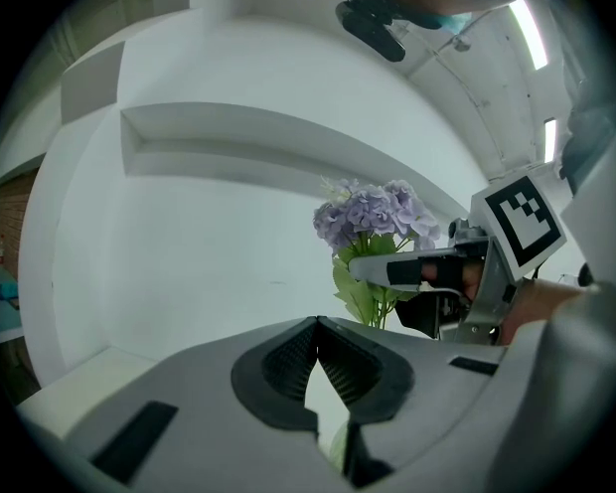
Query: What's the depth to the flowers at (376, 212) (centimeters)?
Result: Approx. 13.2 centimeters.
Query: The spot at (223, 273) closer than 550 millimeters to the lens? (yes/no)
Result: Yes.
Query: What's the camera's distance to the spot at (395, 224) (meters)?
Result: Approx. 0.130 meters.
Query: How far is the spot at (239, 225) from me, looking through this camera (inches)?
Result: Approx. 13.4 inches.
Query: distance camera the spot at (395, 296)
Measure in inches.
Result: Approx. 5.2 inches.
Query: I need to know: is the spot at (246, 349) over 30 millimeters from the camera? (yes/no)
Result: Yes.
